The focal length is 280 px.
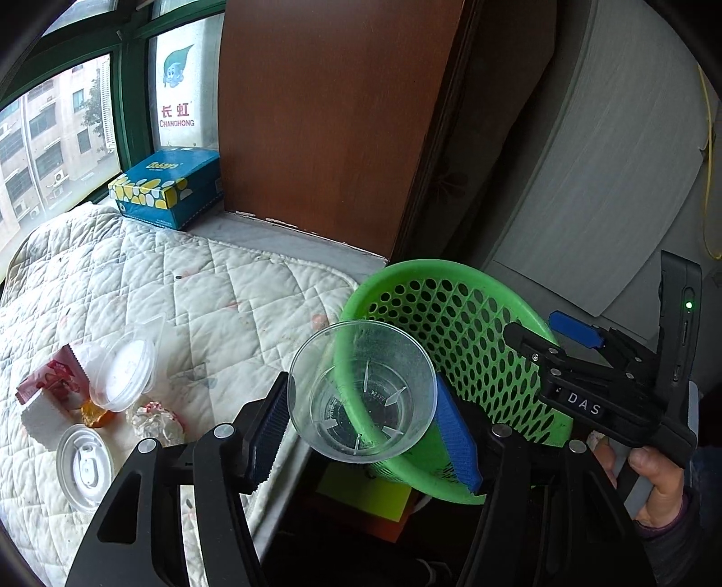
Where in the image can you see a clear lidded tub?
(122,375)

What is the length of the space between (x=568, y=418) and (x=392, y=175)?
338mm

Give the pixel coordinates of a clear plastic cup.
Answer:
(361, 425)

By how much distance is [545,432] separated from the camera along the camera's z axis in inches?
8.95

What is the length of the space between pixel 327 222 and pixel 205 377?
26.4cm

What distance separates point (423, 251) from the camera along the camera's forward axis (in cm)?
74.4

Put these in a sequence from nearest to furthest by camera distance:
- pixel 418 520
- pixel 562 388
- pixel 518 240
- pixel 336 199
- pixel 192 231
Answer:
pixel 562 388, pixel 336 199, pixel 192 231, pixel 418 520, pixel 518 240

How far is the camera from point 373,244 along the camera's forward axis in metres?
0.387

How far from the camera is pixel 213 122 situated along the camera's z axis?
0.689 meters

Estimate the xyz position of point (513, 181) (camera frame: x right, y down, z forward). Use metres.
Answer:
(0.330, -0.271, 0.490)

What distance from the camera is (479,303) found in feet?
1.139

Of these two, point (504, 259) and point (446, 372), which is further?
point (504, 259)

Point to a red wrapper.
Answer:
(45, 379)

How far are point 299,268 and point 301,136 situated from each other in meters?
0.174

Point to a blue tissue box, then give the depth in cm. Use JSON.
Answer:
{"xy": [167, 185], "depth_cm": 31.6}

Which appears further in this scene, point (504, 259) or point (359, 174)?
point (504, 259)

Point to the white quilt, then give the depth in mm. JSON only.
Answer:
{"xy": [203, 280], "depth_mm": 314}

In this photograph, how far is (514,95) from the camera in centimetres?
36.9

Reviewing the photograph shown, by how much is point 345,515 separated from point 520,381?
0.349 meters

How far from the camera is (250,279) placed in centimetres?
32.5

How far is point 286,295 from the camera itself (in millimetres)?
321

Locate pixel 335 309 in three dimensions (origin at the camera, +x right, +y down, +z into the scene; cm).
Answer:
(-2.8, 0.3, 31.1)

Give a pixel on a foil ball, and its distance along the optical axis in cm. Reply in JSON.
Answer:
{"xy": [156, 418], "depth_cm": 16.7}
